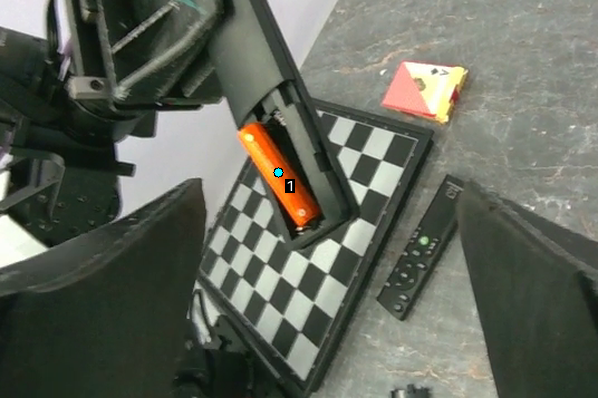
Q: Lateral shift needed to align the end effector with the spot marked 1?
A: 19 millimeters to the left
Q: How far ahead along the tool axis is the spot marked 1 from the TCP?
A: roughly 16 millimeters
